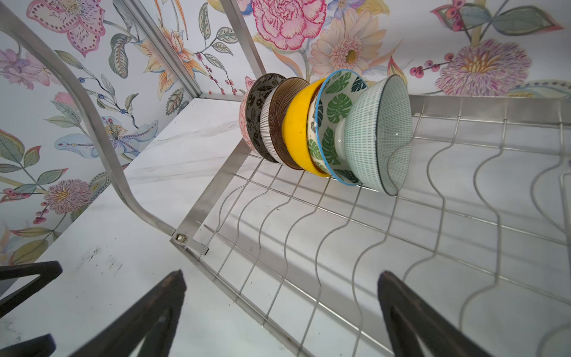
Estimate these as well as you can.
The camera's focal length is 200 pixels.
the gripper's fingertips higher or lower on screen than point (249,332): higher
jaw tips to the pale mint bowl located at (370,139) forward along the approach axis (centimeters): 9.8
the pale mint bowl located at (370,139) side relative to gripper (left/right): right
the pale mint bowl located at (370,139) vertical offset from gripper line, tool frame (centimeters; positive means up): 3.6
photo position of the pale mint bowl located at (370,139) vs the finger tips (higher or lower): higher
